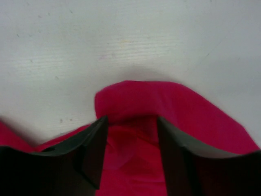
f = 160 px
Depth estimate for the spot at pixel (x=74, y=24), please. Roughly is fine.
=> About 22 cm from the camera.
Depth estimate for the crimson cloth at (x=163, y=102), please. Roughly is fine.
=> About 21 cm from the camera.
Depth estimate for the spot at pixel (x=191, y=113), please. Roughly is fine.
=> About 23 cm from the camera.
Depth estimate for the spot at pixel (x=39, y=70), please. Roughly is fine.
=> About 23 cm from the camera.
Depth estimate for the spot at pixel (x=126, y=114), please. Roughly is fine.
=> About 18 cm from the camera.
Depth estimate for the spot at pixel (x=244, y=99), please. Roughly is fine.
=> About 25 cm from the camera.
